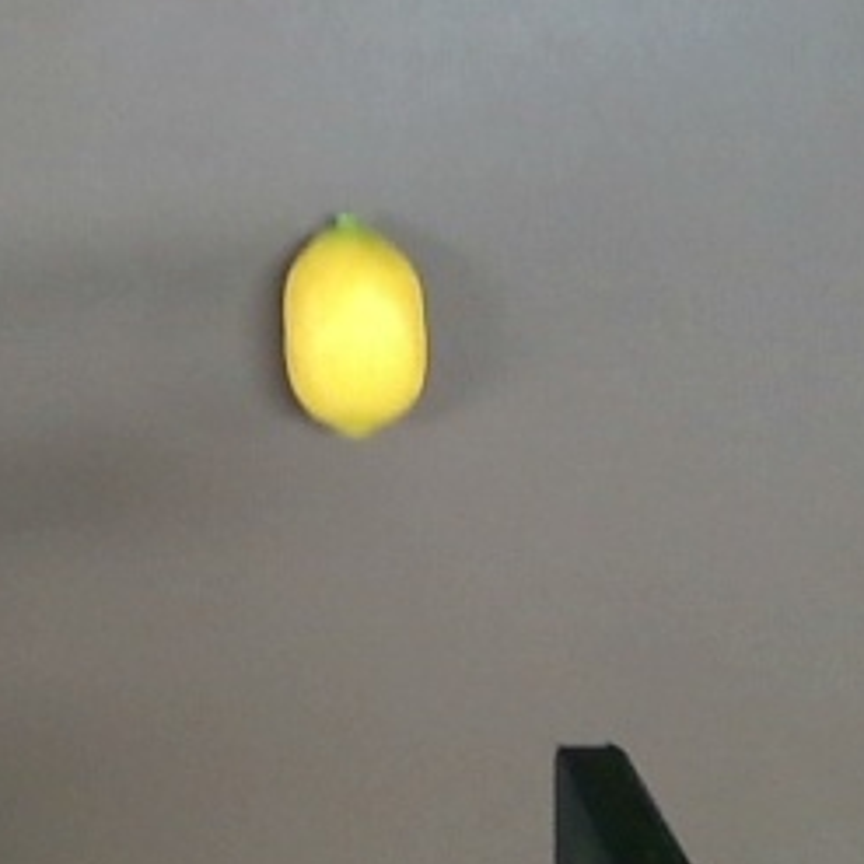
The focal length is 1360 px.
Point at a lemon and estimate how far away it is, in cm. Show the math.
Pixel: (355, 313)
Edge pixels: (355, 218), (355, 435)
Size in pixels = 435 - 218 = 217 px
Physical size ≈ 8.9 cm
Depth = focal length × physical size / size in pixels = 1360 × 8.9 / 217 = 55.8 cm
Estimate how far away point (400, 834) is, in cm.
63.5
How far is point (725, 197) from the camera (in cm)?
58.8
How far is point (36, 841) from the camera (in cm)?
64.4
